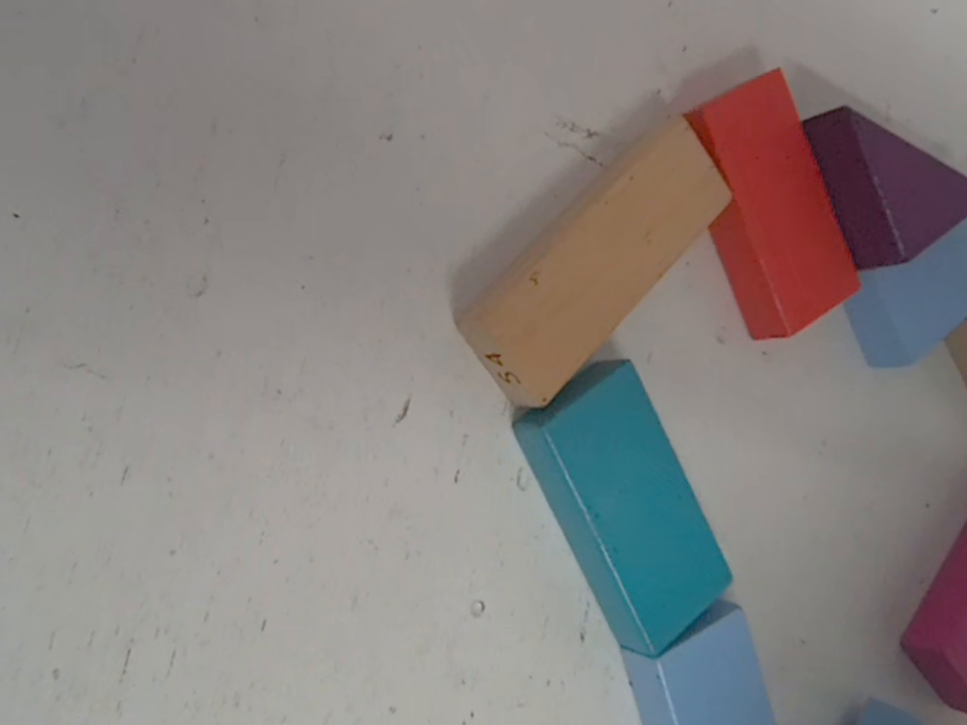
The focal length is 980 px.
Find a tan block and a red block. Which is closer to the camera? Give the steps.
Tan block: pixel (556, 304), depth ≈ 22.9 cm
Red block: pixel (779, 237), depth ≈ 25.5 cm
Comparison: 22.9 < 25.5
Closer to the camera: tan block
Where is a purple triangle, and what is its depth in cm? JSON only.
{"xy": [896, 188], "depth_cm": 25.5}
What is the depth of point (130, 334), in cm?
20.1
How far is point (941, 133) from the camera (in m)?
0.31
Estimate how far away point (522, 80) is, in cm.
24.8
